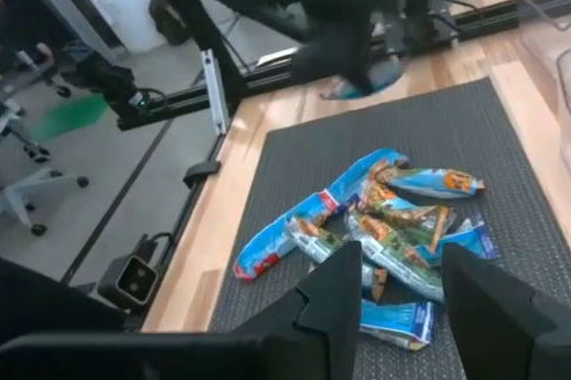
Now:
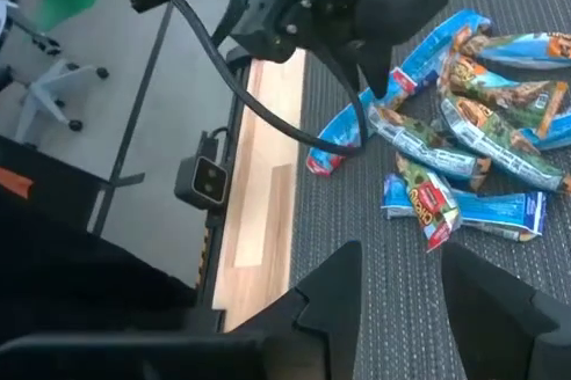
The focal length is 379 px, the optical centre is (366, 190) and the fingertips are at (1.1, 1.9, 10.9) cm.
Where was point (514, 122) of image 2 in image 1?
[412, 239]
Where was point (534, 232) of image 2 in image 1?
[422, 340]
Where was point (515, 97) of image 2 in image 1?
[411, 218]
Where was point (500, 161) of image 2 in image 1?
[394, 272]
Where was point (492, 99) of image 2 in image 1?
[394, 219]
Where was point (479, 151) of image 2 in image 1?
[378, 262]
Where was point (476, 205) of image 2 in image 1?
[373, 312]
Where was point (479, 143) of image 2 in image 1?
[378, 255]
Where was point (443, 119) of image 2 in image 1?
[351, 234]
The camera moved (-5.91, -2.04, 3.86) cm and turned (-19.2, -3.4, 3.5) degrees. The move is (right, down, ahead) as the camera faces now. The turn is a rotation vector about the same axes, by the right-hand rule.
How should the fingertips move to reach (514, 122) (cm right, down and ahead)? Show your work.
Match in image 1: (412, 239)
Lens distortion: small
With the camera's turn undone = (412, 239) rotated by (19.2, 3.4, -3.5) degrees = (435, 107)
Disparity in x = 435 - 514 = -79 px
Pixels from centre = 435 - 366 = 69 px
Depth = (focal length * move right - pixels from centre * move ahead) / disparity = (379 * (-5.91) - 69 * 3.86) / (-79) = (-2239.89 - 266.34) / (-79) = -2506.23 / (-79) = 31.7 cm
Right of the camera = (x - centre x) * depth / focal length = (514 - 366) * 31.7 / 379 = 12.4 cm
Down from the camera = (y - centre y) * depth / focal length = (122 - 190) * 31.7 / 379 = -5.7 cm
From the fingertips = (right, down, depth) - fingertips = (12.4, -5.7, 31.7) - (1.1, 1.9, 10.9) = (11.3, -7.6, 20.8) cm
Between the fingers? no
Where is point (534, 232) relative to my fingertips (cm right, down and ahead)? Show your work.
Match in image 1: (422, 340)
Lens distortion: small
With the camera's turn undone = (422, 340) rotated by (19.2, 3.4, -3.5) degrees = (446, 203)
Disparity in x = 446 - 534 = -88 px
Pixels from centre = 446 - 366 = 80 px
Depth = (focal length * move right - pixels from centre * move ahead) / disparity = (379 * (-5.91) - 80 * 3.86) / (-88) = (-2239.89 - 308.8) / (-88) = -2548.69 / (-88) = 29.0 cm
Right of the camera = (x - centre x) * depth / focal length = (534 - 366) * 29.0 / 379 = 12.9 cm
Down from the camera = (y - centre y) * depth / focal length = (232 - 190) * 29.0 / 379 = 3.2 cm
From the fingertips = (right, down, depth) - fingertips = (12.9, 3.2, 29.0) - (1.1, 1.9, 10.9) = (11.8, 1.3, 18.1) cm
Between the fingers? no
